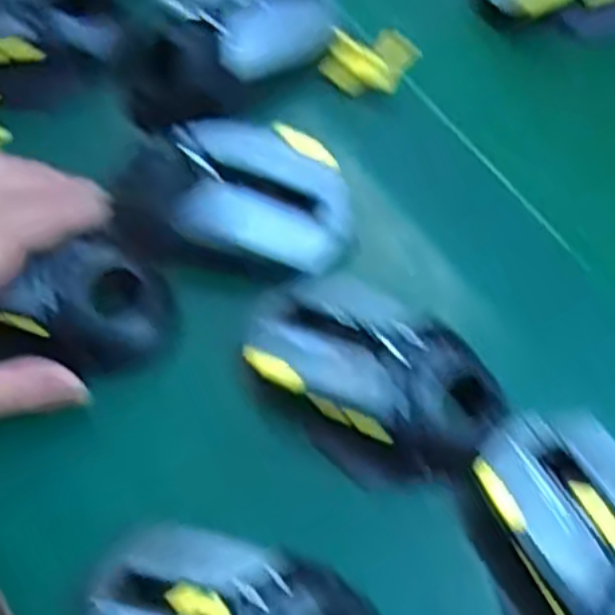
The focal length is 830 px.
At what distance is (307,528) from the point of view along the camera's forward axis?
0.359 meters

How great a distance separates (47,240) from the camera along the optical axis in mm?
371

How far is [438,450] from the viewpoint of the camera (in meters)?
0.343

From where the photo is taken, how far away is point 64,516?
1.199 ft

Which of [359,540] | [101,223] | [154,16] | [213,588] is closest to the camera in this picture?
[213,588]

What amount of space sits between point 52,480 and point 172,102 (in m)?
0.202

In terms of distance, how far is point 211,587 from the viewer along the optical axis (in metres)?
0.305

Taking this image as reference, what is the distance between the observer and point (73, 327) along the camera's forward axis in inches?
14.86

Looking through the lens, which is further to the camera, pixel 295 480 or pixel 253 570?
pixel 295 480

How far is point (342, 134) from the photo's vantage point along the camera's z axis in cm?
45.9

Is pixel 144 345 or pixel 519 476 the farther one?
pixel 144 345

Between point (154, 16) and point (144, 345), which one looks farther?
point (154, 16)

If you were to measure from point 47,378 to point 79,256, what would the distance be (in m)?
0.056

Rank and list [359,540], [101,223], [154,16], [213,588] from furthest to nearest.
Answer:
[154,16], [101,223], [359,540], [213,588]

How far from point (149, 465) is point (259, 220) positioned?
0.402 feet

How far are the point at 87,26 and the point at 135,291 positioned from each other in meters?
0.158

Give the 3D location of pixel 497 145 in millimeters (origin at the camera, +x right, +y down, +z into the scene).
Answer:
(113, -96, 500)

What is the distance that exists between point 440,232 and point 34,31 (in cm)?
24.3

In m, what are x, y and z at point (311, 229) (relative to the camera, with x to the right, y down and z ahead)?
(0.002, -0.036, 0.399)

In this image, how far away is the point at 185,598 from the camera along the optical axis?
0.998ft

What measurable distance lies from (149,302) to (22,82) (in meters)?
0.155

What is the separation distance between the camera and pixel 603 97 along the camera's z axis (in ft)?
1.596

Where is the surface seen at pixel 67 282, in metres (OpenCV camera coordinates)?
(-0.105, -0.011, 0.375)
